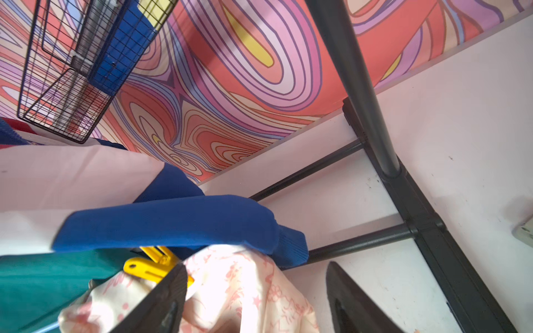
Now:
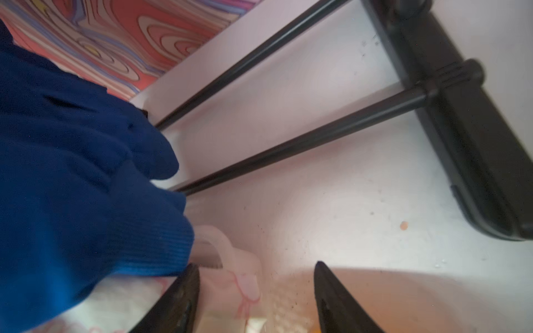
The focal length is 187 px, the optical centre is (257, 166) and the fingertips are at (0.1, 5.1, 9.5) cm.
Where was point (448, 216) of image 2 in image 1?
[450, 329]
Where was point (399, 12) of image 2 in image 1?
[385, 172]
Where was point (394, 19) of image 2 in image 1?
[383, 175]
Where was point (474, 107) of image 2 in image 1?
[441, 248]
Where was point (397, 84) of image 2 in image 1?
[397, 215]
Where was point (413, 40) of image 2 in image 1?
[397, 192]
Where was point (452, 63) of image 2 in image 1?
[423, 213]
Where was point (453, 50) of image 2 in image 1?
[424, 204]
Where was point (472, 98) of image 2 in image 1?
[439, 242]
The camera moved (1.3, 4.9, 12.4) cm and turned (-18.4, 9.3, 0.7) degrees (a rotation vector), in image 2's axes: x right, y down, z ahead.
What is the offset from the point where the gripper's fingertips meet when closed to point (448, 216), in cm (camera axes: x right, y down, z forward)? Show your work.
Same point in image 1: (450, 329)
Lens distortion: small
With the camera's turn undone = (450, 329) rotated by (18.4, -9.3, -0.7) degrees = (372, 231)
Shift in x = 372 - 448 = -76 px
Pixels from centre = 372 - 257 = 115 px
Depth = (focal length × move right - pixels from centre × move ahead) / shift = (187 × 1.3 - 115 × 12.4) / (-76) = (243.1 - 1426) / (-76) = -1182.9 / (-76) = 15.6 cm
Right of the camera ≈ 16.1 cm
Down from the camera ≈ 3.9 cm
From the fingertips = (right, down, depth) - fingertips = (16.1, 3.9, 15.6) - (0.1, 5.1, 9.5) = (16.0, -1.2, 6.1) cm
Would closing now pinch that exact spot? no
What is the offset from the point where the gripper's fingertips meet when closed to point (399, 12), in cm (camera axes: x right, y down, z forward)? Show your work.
Same point in image 1: (385, 172)
Lens distortion: small, but non-square pixels can throw off triangulation
Depth ≈ 17.6 cm
Right of the camera ≈ 13.5 cm
Down from the camera ≈ -13.6 cm
From the fingertips = (right, down, depth) - fingertips = (13.5, -13.6, 17.6) - (0.1, 5.1, 9.5) = (13.4, -18.7, 8.1) cm
Would closing now pinch that exact spot? no
